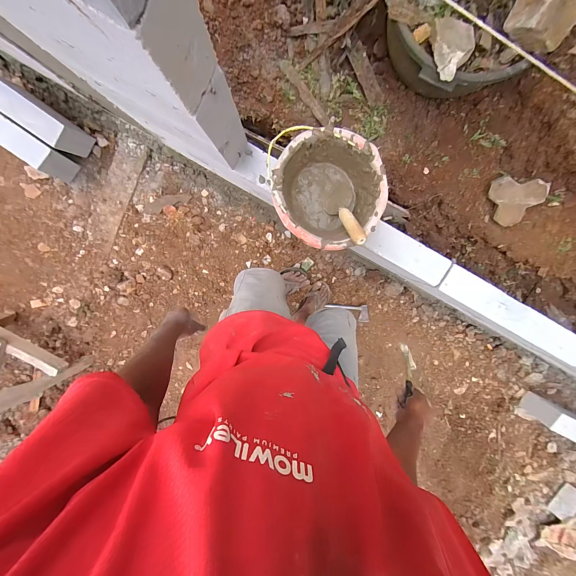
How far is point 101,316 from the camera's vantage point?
1.422 meters

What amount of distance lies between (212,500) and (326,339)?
0.632 meters

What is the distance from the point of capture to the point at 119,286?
140.1cm

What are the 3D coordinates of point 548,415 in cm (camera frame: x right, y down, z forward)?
(133.8, 65.4, 143.1)

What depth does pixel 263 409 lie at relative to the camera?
0.235 metres

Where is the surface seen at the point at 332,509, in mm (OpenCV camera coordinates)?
(28, 142, 178)

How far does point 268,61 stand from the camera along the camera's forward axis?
3.401 feet

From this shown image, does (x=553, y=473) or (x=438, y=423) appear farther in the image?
(x=553, y=473)

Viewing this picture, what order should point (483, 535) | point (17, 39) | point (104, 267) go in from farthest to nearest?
point (483, 535), point (104, 267), point (17, 39)

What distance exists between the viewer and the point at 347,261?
4.530ft

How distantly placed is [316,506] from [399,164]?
1.240 m

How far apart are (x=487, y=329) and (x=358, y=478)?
153.1 centimetres

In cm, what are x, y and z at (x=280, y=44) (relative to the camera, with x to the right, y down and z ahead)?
(-2.8, -88.0, 100.5)

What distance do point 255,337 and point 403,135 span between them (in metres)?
1.043

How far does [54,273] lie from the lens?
1.414 meters

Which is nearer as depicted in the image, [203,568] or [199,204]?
[203,568]

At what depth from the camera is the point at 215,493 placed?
14.6 centimetres

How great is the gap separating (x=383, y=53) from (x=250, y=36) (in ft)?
1.566

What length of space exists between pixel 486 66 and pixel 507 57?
0.171 feet

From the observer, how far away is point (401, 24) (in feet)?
2.546

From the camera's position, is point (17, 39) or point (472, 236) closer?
point (17, 39)

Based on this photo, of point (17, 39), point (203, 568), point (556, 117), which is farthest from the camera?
point (556, 117)

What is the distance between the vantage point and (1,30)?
30.01 inches
